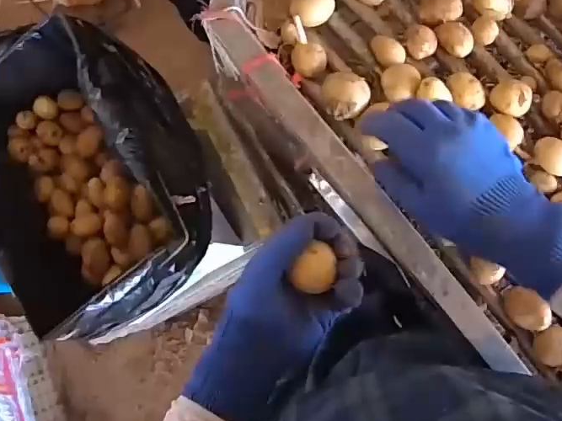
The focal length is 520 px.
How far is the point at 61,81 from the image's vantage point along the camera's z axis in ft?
2.66

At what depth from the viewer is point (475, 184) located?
31.5 centimetres

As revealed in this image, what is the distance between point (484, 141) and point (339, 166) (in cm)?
14.2

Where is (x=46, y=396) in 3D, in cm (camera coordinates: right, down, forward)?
(-64.6, 52.4, 126.1)

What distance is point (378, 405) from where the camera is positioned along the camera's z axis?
278mm

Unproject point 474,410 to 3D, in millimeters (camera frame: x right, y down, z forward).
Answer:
(93, 99, 227)

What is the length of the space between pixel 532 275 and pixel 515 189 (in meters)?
0.06

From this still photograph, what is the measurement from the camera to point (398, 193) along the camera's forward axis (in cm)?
36.9

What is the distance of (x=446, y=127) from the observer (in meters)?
0.33

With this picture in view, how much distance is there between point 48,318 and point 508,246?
719 mm

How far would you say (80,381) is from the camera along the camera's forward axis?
127.4cm

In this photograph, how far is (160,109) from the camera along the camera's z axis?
66.3 cm

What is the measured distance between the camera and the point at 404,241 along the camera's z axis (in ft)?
1.39

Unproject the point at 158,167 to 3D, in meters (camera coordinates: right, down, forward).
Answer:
(-0.156, -0.054, 0.645)

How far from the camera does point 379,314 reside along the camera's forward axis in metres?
0.70

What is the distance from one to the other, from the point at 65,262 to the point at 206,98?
385 mm
